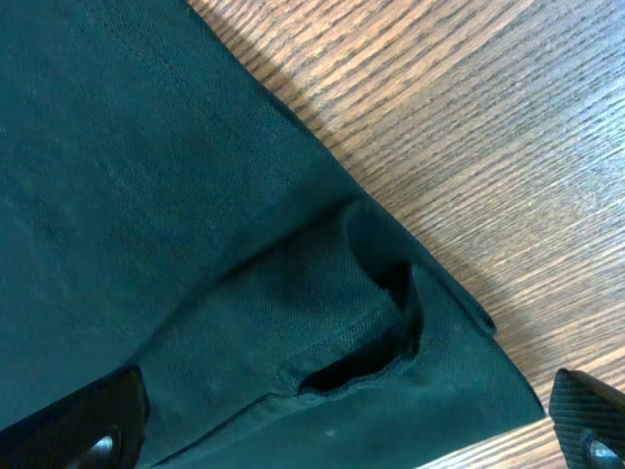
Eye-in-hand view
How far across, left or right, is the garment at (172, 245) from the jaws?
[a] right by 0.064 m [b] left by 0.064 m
b
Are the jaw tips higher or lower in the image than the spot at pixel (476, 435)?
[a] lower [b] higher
b
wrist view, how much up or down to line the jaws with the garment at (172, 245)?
up by 0.007 m
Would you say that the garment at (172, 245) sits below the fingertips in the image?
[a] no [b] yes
a
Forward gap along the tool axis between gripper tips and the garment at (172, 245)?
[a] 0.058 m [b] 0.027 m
a
